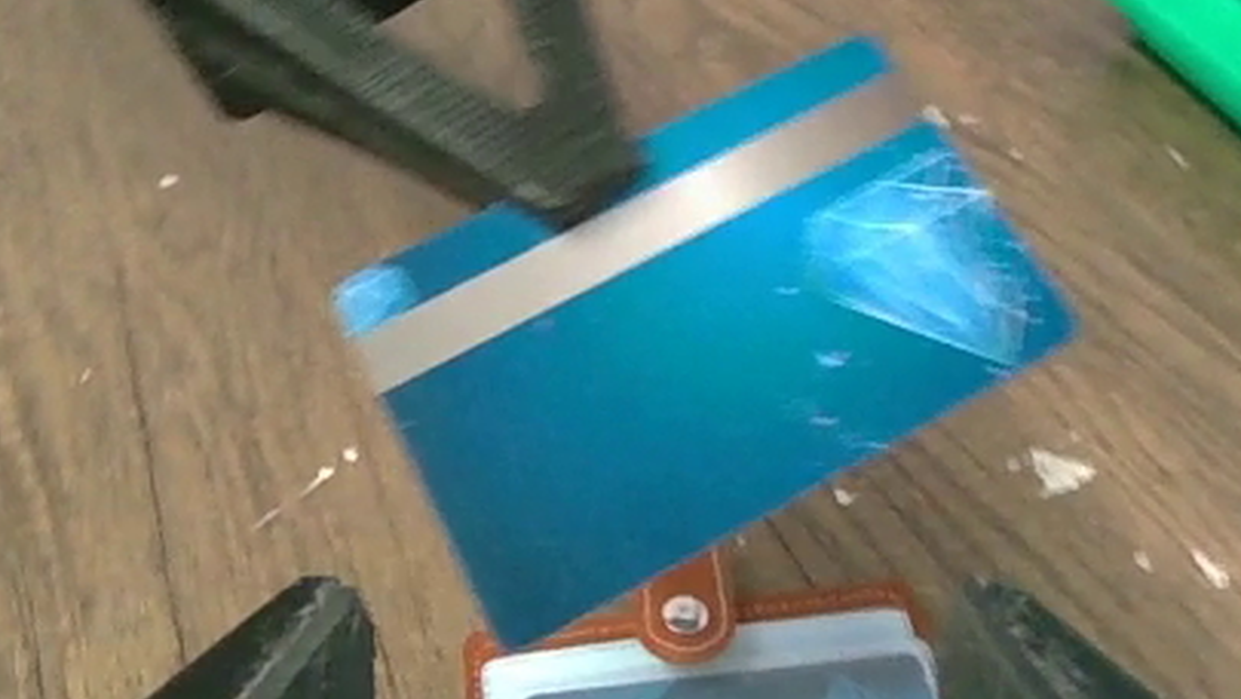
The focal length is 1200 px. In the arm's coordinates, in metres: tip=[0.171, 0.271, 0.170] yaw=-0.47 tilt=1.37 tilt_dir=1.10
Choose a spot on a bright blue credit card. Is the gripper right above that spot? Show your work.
Bright blue credit card: at (620, 387)
Where the gripper would land: below the image
Offset right in the image ≈ -0.003 m
Offset up in the image ≈ 0.055 m
Image right, in the arm's axes = (cos(yaw), sin(yaw)) = (cos(-0.47), sin(-0.47)) = (0.892, -0.453)
Image up, in the arm's axes = (-sin(yaw), cos(yaw)) = (0.453, 0.892)
Move = offset right × image right + offset up × image up = -0.003 × (0.892, -0.453) + 0.055 × (0.453, 0.892) = (0.022, 0.050) m
New position = tip + move = (0.171, 0.271) + (0.022, 0.050) = (0.193, 0.321) m
Length of the move = √(0.022² + 0.050²) = 0.055 m
Lined up (within 0.02 m)? 0.055 ≥ 0.02, so no
